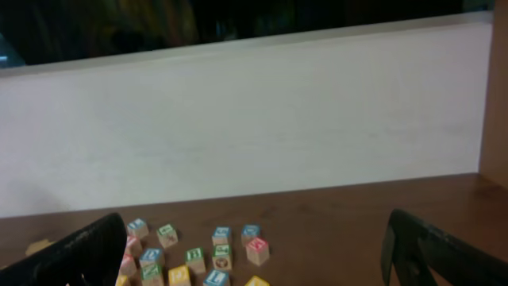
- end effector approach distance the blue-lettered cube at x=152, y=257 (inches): 9.9
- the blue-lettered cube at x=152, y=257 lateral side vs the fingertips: left
